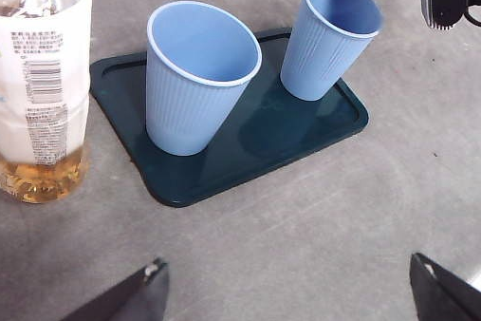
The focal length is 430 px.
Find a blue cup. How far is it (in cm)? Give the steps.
Location: (318, 41)
Edges: (293, 31), (362, 51)
Size in the image = sqrt((362 - 293)^2 + (51 - 31)^2) = 72 px
Actual size ≈ 7.1 cm
Depth = focal length * actual size / size in the image = 430 * 7.1 / 72 = 42.4 cm
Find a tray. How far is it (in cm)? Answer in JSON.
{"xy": [271, 128], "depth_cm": 44.0}
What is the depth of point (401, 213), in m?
0.45
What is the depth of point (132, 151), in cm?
36.4
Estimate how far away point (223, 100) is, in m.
0.32
